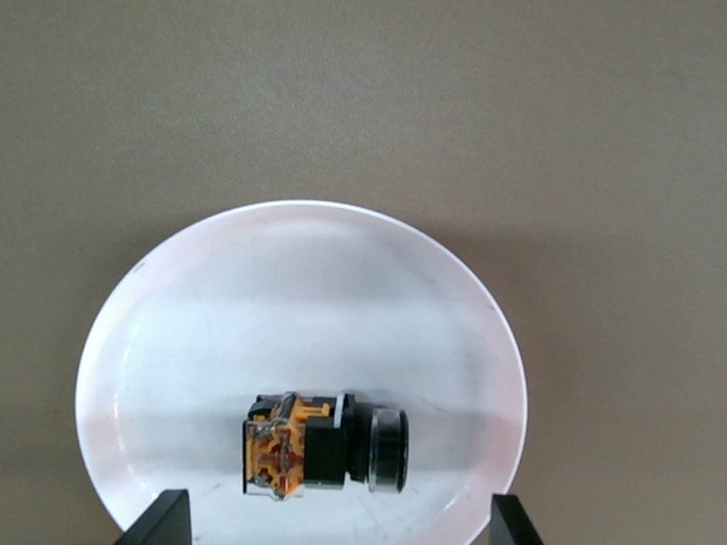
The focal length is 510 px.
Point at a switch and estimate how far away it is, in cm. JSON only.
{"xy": [303, 443], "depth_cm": 20.3}
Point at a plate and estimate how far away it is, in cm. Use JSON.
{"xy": [284, 293], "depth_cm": 21.2}
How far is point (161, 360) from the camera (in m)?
0.216
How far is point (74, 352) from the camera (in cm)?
21.5
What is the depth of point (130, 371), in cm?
21.3
